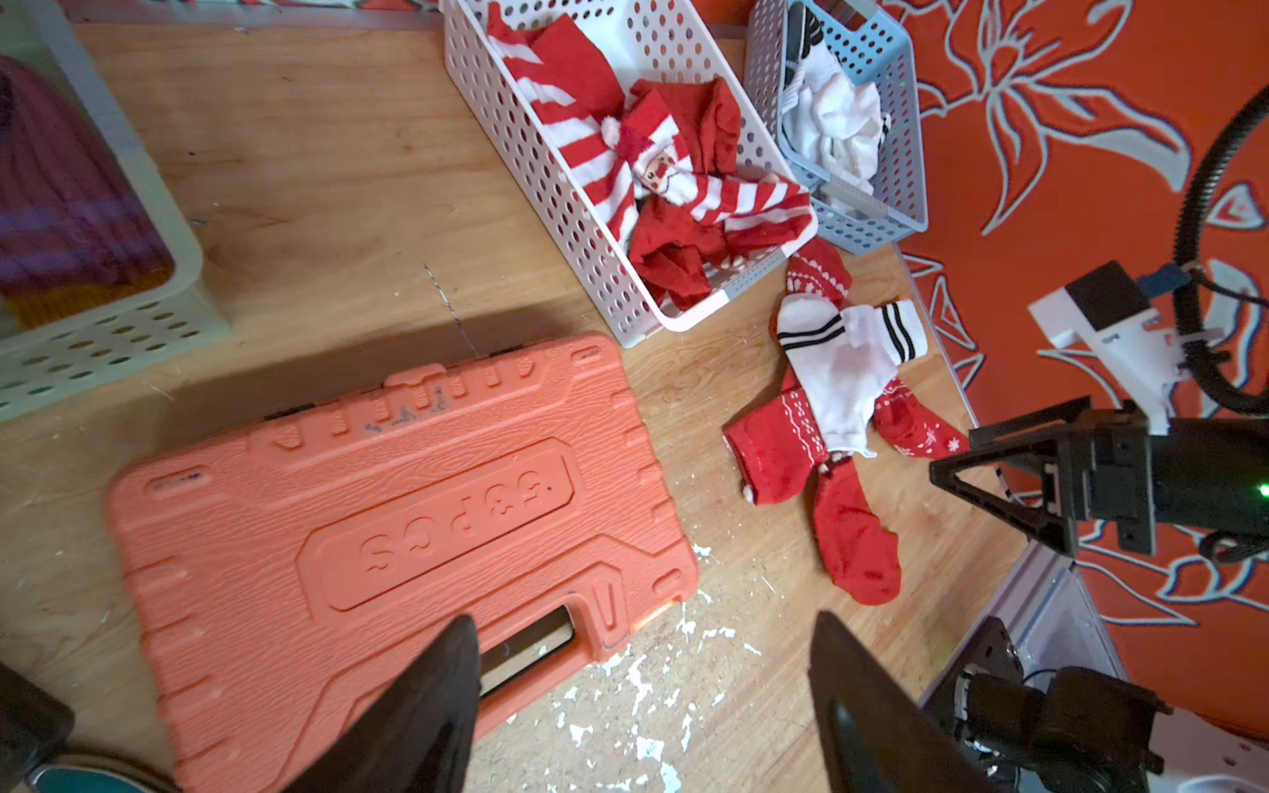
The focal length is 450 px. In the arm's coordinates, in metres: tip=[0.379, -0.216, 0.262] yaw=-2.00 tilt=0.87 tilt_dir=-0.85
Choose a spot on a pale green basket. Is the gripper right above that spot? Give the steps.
Pale green basket: pixel (147, 315)
Spot straight below the gripper: (502, 572)
Error right in the image: about -0.173 m
Error up in the image: about 0.113 m
Image right, in the arm's axes = (cos(yaw), sin(yaw)) = (cos(-2.00), sin(-2.00)) = (-0.416, -0.909)
Image up, in the arm's axes = (-sin(yaw), cos(yaw)) = (0.909, -0.416)
Move = error right * image right + error up * image up = -0.173 * (-0.416, -0.909) + 0.113 * (0.909, -0.416) = (0.175, 0.110) m
Goal = tip + move = (0.379, -0.216) + (0.175, 0.110) = (0.554, -0.106) m
Length of the move = sqrt(0.175^2 + 0.110^2) = 0.207 m
Lined up (within 0.02 m)? 0.207 >= 0.02, so no
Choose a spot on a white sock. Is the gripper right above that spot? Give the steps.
White sock: pixel (835, 345)
Spot straight below the gripper: (502, 572)
Error right in the image: about 0.318 m
Error up in the image: about 0.191 m
Image right, in the arm's axes = (cos(yaw), sin(yaw)) = (cos(-2.00), sin(-2.00)) = (-0.416, -0.909)
Image up, in the arm's axes = (-sin(yaw), cos(yaw)) = (0.909, -0.416)
Move = error right * image right + error up * image up = 0.318 * (-0.416, -0.909) + 0.191 * (0.909, -0.416) = (0.041, -0.369) m
Goal = tip + move = (0.379, -0.216) + (0.041, -0.369) = (0.420, -0.585) m
Length of the move = sqrt(0.041^2 + (-0.369)^2) = 0.371 m
Lined up (within 0.02 m)? 0.371 >= 0.02, so no
